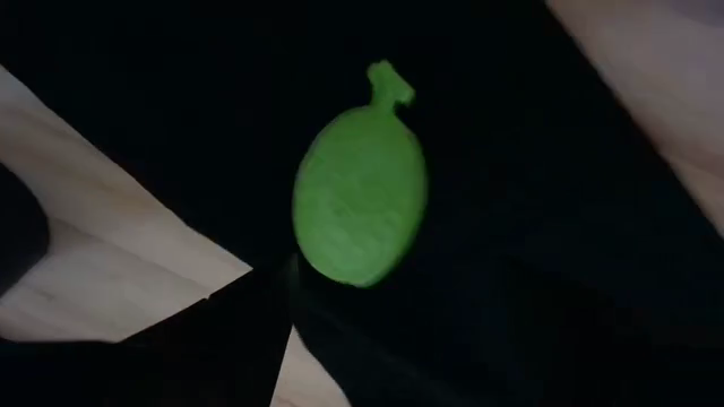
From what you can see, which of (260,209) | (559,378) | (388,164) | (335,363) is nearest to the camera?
(559,378)

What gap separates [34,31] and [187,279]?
12.5cm

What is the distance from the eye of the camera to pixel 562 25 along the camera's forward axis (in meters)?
0.117

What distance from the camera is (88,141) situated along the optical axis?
16.6 centimetres

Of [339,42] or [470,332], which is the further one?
[470,332]

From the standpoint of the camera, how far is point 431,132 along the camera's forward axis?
0.136 meters

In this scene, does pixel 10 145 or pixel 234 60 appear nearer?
pixel 234 60

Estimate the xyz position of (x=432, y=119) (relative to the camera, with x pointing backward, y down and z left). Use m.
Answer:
(-0.134, -0.032, -0.025)

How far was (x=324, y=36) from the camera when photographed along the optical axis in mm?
126

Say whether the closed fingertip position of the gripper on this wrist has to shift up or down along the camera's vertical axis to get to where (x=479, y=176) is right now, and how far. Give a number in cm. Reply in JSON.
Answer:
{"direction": "up", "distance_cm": 3.1}

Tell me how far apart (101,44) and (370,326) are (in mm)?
160

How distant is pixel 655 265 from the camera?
14.8cm

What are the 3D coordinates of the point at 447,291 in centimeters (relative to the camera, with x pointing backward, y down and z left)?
(-17.0, 3.9, -3.8)

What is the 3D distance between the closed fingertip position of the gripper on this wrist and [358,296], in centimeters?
6.4

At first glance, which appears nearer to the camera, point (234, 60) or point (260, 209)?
point (234, 60)

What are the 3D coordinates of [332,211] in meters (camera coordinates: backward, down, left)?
(-0.119, 0.002, 0.011)

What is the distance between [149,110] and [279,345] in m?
0.111

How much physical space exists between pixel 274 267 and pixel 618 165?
0.126 m

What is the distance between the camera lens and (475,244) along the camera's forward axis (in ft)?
0.511

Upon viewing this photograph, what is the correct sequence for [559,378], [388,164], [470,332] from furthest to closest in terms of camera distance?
[470,332] > [388,164] > [559,378]

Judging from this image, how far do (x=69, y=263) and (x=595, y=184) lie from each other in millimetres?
266

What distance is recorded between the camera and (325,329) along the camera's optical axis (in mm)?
191

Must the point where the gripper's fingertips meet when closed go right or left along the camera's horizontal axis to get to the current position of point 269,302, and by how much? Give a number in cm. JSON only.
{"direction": "left", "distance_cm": 3.1}

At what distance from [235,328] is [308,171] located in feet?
0.218

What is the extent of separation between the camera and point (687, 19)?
115 millimetres

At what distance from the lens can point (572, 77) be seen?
122mm

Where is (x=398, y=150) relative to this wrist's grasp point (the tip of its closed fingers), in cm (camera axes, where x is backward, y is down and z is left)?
(-0.4, -3.6, 0.0)
